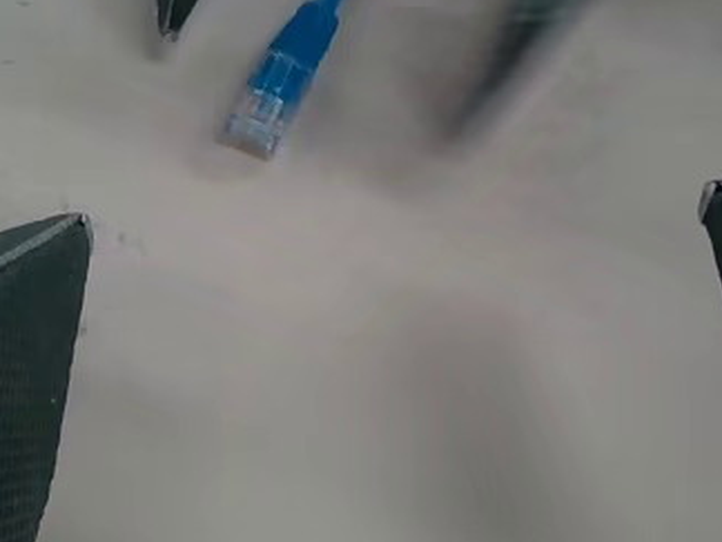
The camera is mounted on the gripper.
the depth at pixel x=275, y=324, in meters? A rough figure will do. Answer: Roughly 0.14 meters
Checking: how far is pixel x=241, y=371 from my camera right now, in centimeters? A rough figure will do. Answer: Roughly 13 centimeters
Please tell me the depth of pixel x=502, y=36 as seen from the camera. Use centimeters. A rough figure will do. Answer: Roughly 16 centimeters
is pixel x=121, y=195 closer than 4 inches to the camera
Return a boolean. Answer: False
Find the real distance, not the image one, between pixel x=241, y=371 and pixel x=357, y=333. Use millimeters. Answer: Roughly 20 millimeters
